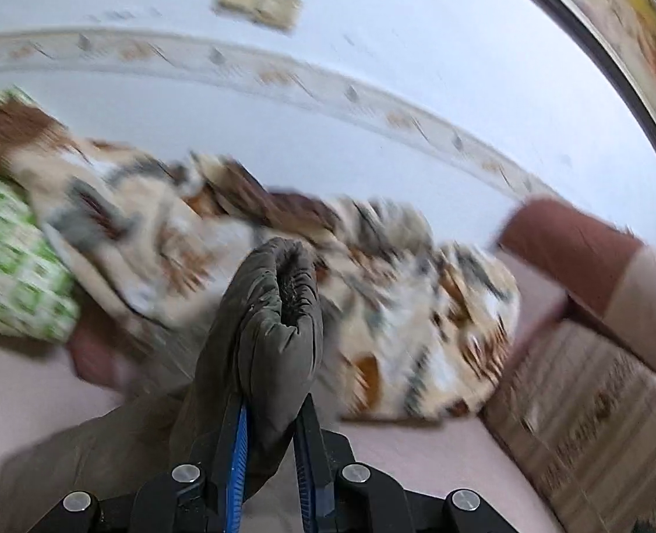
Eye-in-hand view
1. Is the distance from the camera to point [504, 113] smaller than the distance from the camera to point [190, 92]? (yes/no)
No
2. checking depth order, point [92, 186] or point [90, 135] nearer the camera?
Point [92, 186]
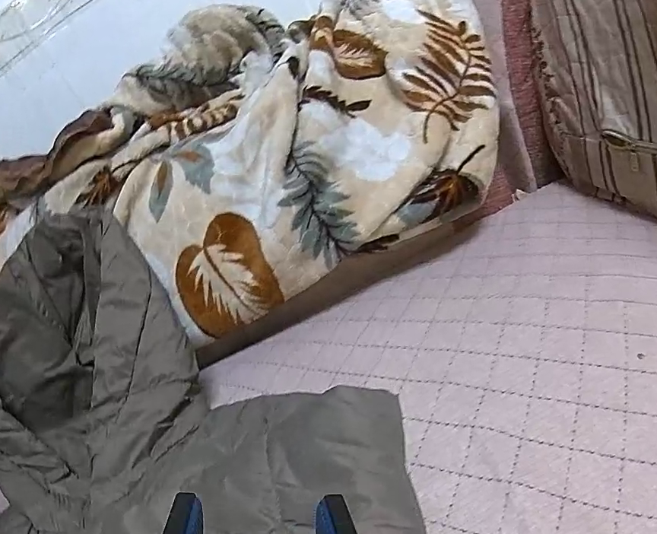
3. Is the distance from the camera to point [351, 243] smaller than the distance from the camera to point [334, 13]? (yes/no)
Yes
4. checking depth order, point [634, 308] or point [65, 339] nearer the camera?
Point [634, 308]
